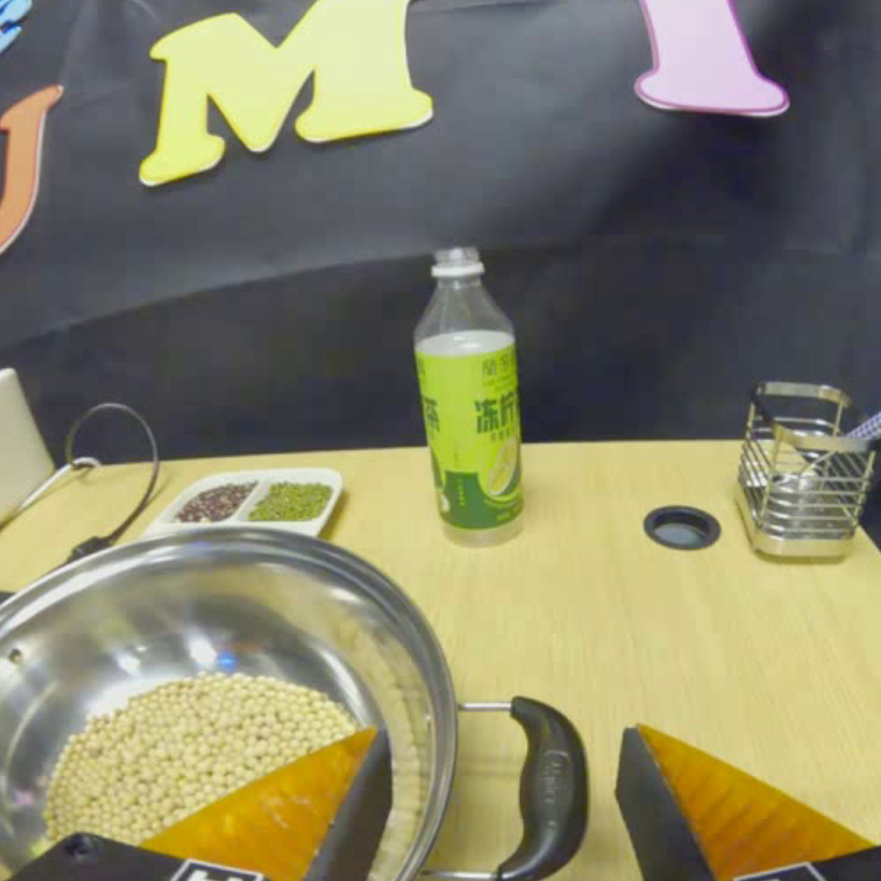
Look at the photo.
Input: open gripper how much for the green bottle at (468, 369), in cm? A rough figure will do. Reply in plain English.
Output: A gripper closing on the green bottle at (468, 369) needs an opening of about 6 cm.
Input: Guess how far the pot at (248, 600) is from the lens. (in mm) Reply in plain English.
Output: The depth of the pot at (248, 600) is 275 mm.
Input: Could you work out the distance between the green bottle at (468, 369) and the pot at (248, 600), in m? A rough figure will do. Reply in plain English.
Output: The pot at (248, 600) lies at a distance from the green bottle at (468, 369) of about 0.19 m.
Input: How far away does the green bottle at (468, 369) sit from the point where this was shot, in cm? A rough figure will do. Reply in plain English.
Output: From the viewpoint of this photo, the green bottle at (468, 369) is 32 cm away.
